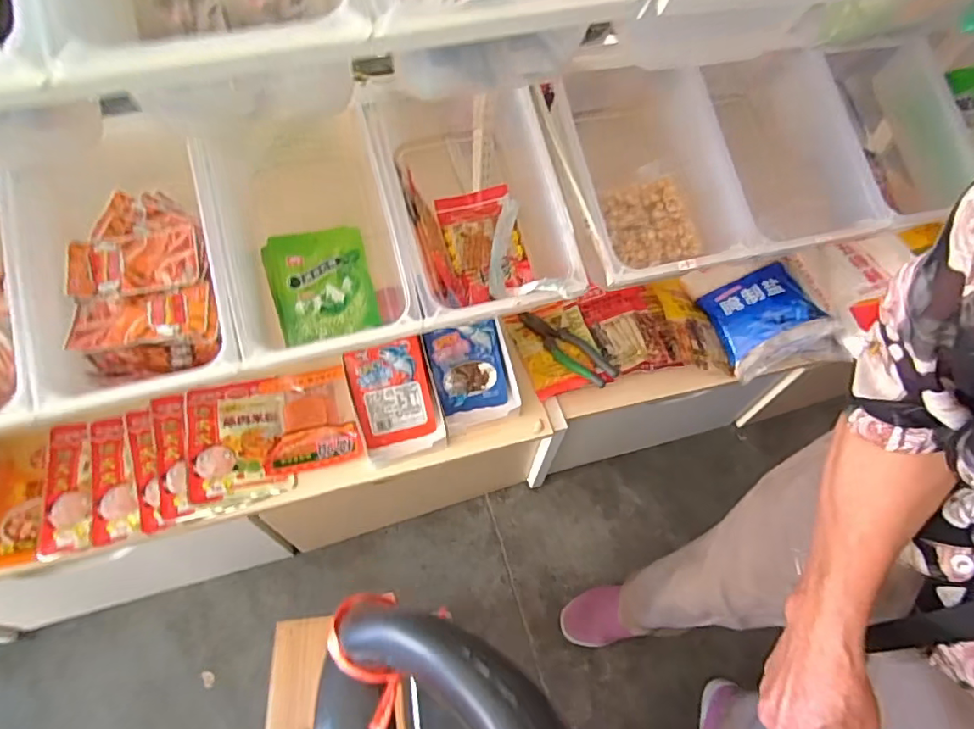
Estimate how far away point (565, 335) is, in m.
0.88
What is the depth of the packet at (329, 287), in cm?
68.1
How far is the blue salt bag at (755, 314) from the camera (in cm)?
93.9
